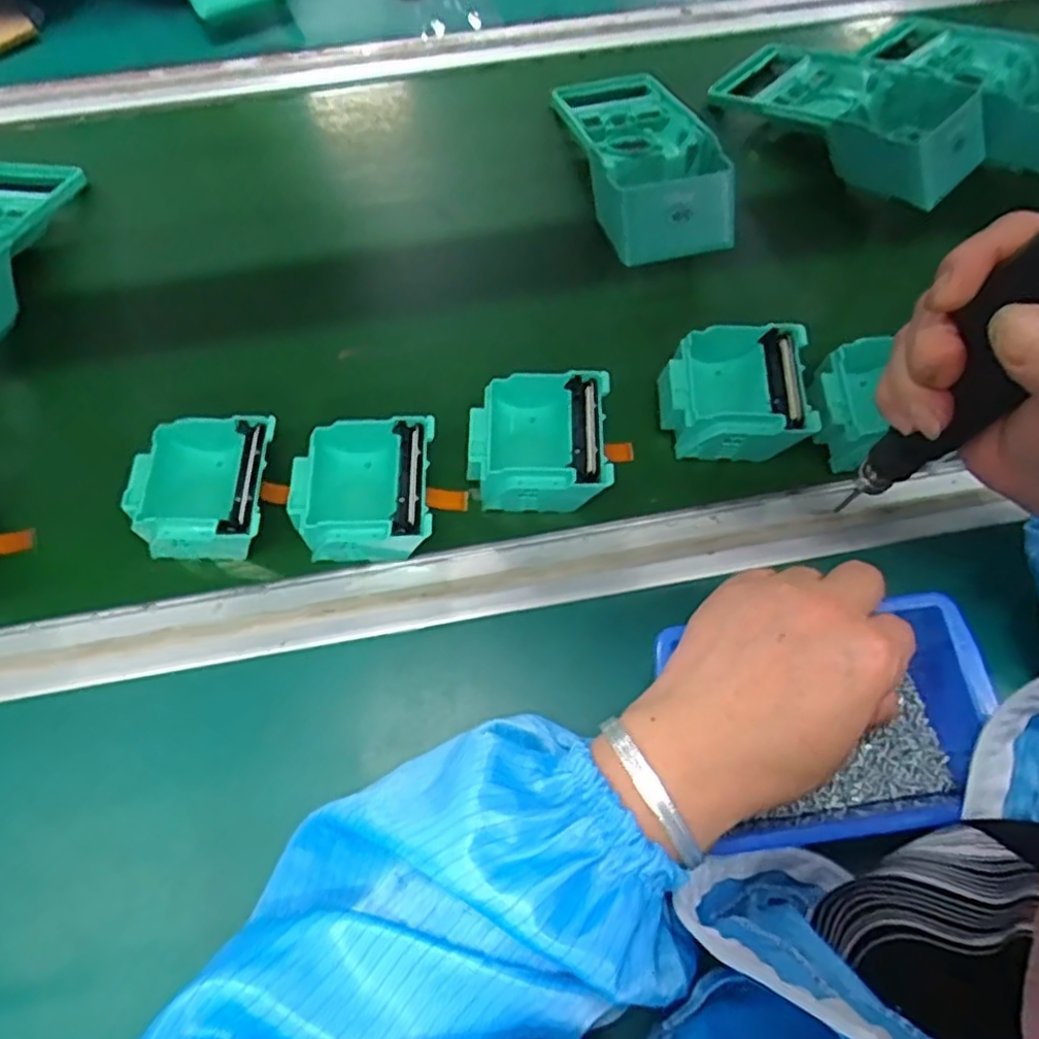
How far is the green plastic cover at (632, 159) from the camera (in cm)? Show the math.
Opposite edges: (618, 76), (690, 256)
True size ≈ 13.5 cm
Size in the image = √((690 - 618)² + (256 - 76)²) = 194 px
Focal length ≈ 690 px
Distance = focal length × true size / size in the image = 690 × 13.5 / 194 = 48.0 cm
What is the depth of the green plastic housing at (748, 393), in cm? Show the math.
Opposite edges: (659, 416), (819, 416)
True size ≈ 9.6 cm
Size in the image = 819 - 659 = 160 px
Distance = focal length × true size / size in the image = 690 × 9.6 / 160 = 41.4 cm
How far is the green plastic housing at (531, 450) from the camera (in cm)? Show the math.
Opposite edges: (466, 468), (614, 468)
True size ≈ 8.5 cm
Size in the image = 614 - 466 = 148 px
Distance = focal length × true size / size in the image = 690 × 8.5 / 148 = 39.6 cm
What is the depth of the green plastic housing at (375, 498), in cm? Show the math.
Opposite edges: (288, 497), (465, 497)
True size ≈ 10.0 cm
Size in the image = 465 - 288 = 177 px
Distance = focal length × true size / size in the image = 690 × 10.0 / 177 = 39.0 cm
